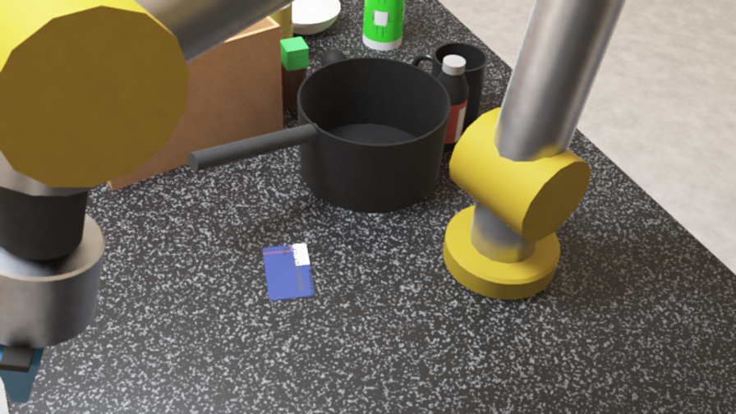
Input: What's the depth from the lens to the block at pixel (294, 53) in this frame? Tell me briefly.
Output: 111.7 centimetres, roughly.
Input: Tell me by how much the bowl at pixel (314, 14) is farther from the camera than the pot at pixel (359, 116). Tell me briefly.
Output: 23.8 centimetres behind.
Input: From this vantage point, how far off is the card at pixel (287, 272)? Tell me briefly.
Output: Around 93.6 centimetres.
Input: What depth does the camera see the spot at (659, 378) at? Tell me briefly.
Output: About 85.0 centimetres from the camera.
